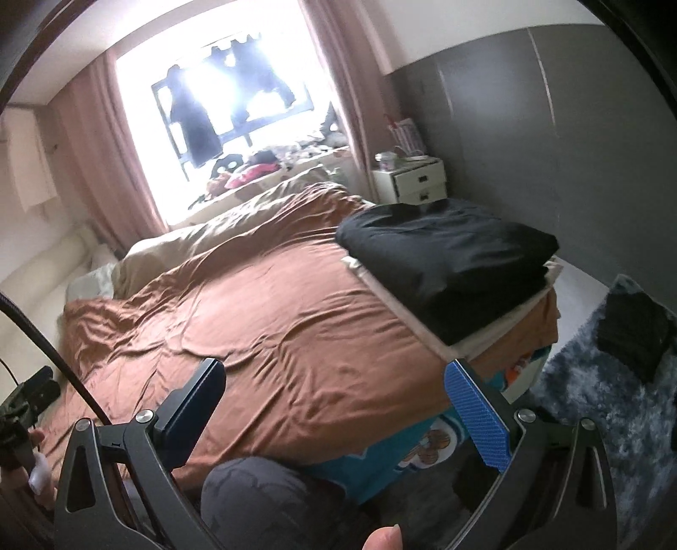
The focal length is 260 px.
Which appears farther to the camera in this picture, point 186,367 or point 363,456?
point 186,367

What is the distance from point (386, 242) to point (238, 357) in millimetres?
306

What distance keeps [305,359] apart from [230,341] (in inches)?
7.09

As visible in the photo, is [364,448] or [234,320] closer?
[364,448]

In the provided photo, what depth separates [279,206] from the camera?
99.3 cm

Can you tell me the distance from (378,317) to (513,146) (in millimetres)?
1392

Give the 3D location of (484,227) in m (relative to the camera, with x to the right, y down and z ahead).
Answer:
(0.232, -0.096, 0.371)

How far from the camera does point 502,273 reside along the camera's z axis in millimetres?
289

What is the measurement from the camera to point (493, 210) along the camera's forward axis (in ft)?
4.854

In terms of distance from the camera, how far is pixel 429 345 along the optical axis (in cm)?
33.0

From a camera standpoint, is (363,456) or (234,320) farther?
(234,320)

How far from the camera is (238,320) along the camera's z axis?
53.3cm

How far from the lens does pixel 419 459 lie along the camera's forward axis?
1.198 feet

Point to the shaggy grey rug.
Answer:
[593,402]

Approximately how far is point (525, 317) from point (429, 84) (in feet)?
5.714

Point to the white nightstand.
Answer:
(417, 182)

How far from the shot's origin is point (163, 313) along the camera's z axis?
70.7cm

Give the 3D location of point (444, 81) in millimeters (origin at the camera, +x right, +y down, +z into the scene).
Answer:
(670, -1289, 1207)

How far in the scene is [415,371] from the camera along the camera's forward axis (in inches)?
12.46

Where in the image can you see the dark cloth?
(635, 334)
